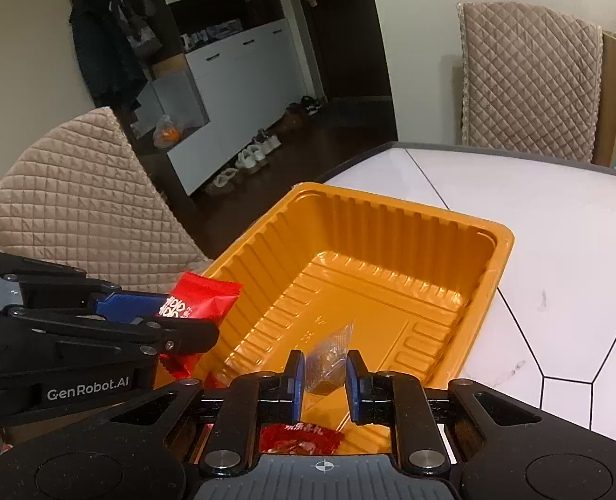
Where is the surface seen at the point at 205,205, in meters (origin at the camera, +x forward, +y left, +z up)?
(2.126, 0.648, 0.288)

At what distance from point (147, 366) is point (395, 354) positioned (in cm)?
19.4

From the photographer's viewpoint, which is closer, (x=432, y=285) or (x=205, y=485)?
(x=205, y=485)

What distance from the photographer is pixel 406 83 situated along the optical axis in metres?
1.195

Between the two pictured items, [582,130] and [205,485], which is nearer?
[205,485]

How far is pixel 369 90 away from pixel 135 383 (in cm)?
305.6

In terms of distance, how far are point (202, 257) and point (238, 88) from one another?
1697 mm

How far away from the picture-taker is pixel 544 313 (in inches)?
9.63

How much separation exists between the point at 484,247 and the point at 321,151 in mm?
2126

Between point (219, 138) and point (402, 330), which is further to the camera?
point (219, 138)

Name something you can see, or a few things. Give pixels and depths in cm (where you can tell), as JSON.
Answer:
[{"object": "clear-wrapped snack", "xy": [327, 363]}, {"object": "gold plastic tray", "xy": [488, 228], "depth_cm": 24.3}]

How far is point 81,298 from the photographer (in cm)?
15.8

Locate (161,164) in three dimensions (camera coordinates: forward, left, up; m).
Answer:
(1.925, 0.878, 0.522)

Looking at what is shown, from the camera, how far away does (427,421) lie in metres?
0.067

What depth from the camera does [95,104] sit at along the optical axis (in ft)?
5.417

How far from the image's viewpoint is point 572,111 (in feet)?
2.395

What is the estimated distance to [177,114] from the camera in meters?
2.029

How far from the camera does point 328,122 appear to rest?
263.7cm
